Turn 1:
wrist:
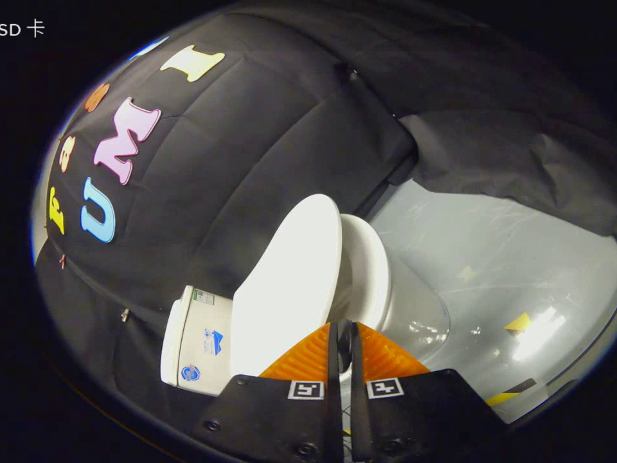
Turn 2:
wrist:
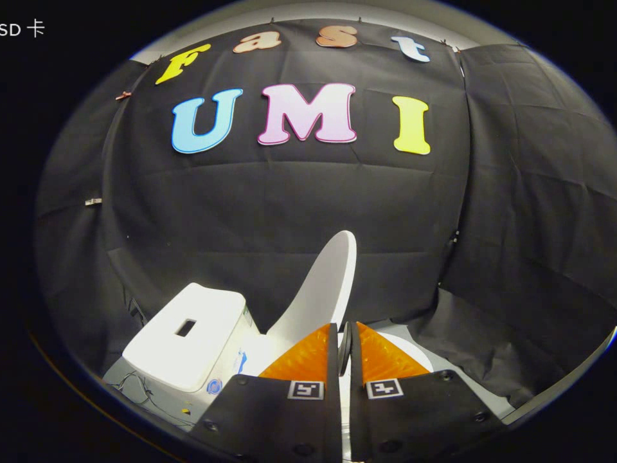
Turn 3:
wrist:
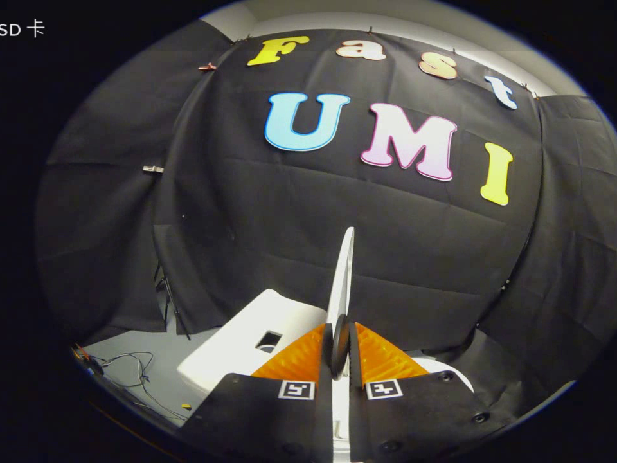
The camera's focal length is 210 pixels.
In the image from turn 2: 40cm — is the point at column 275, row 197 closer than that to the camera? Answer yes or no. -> No.
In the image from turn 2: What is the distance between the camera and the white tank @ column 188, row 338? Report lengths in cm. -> Approx. 32.2cm.
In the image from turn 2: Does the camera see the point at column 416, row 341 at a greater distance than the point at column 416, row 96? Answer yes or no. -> Yes.
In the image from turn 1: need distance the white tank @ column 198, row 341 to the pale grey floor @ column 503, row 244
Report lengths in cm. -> Approx. 102.6cm.
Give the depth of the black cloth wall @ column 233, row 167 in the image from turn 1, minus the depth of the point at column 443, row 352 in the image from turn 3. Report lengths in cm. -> -26.1cm.
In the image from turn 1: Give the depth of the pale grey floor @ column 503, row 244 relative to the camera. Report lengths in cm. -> Approx. 49.0cm.
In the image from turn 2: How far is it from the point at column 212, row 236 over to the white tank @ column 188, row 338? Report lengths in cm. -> Approx. 58.3cm.
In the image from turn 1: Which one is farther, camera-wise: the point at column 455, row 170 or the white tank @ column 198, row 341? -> The point at column 455, row 170.
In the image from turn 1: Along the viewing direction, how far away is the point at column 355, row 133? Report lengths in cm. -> Approx. 74.6cm.
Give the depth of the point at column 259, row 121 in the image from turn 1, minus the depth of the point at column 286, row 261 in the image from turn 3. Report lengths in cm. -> -24.1cm.
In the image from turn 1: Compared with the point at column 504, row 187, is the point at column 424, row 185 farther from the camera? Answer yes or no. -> Yes.
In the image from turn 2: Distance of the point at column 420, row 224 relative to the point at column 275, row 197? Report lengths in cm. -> Approx. 62.1cm.
